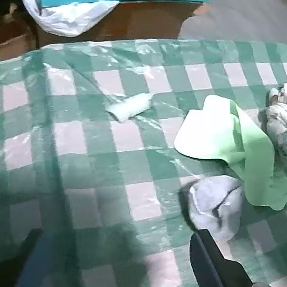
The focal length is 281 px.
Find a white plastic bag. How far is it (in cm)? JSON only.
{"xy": [65, 14], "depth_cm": 43.2}
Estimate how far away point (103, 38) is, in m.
0.549
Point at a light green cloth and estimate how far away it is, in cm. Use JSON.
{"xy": [246, 150], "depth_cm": 29.1}
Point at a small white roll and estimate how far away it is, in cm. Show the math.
Pixel: (131, 106)
Endpoints: (111, 116), (153, 96)
Span in pixels = sqrt((153 - 111)**2 + (116 - 96)**2) = 47 px
True span ~ 4.9 cm
Distance from the camera = focal length * true span / span in pixels = 281 * 4.9 / 47 = 29.3 cm
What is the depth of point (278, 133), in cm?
29.4
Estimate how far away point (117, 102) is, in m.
0.295
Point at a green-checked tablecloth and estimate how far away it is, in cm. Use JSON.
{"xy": [101, 145], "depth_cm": 27.1}
